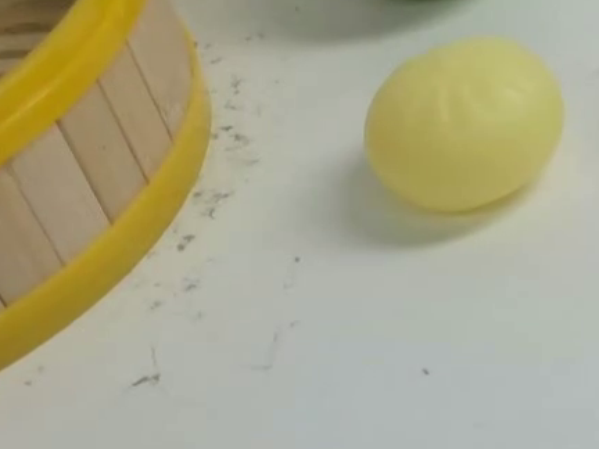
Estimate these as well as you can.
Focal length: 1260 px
[request] If you guide a person sharing the camera's view toward the outer yellow bun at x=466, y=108 by clock directions, with 12 straight ahead, is it closer to 9 o'clock or 3 o'clock?
[reply] 3 o'clock
[request] If you covered the right half of this photo with your hand, would most of the outer yellow bun still be visible?
[reply] no
